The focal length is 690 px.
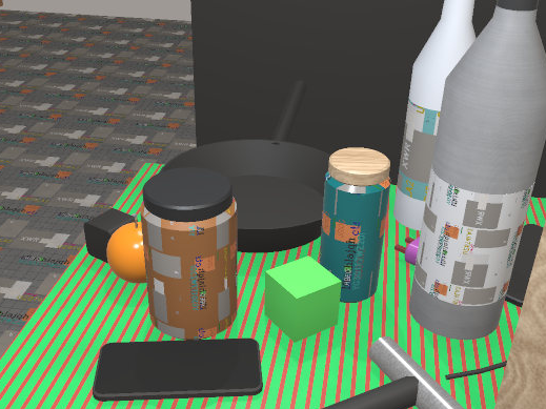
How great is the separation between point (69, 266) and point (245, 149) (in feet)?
0.99

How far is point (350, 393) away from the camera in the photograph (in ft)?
1.89

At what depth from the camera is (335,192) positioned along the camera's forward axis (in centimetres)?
63.5

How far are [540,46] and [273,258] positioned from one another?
35.1cm

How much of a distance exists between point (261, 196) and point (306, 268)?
0.24m

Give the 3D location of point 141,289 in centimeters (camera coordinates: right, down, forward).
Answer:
(-13.6, 8.8, 70.2)

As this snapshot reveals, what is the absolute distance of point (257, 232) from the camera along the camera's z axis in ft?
2.40

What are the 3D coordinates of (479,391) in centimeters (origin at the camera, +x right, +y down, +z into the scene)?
(17.7, 16.1, 58.4)

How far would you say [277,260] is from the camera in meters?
0.76

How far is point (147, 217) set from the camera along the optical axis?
584 millimetres

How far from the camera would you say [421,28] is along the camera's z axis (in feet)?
3.75

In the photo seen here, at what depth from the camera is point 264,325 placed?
2.152ft

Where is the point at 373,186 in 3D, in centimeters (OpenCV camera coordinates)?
(9.2, -1.6, 62.8)

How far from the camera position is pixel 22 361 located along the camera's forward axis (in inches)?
23.73

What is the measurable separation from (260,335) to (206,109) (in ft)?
2.30

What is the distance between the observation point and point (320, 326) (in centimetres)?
64.6

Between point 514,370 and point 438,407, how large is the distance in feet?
1.02
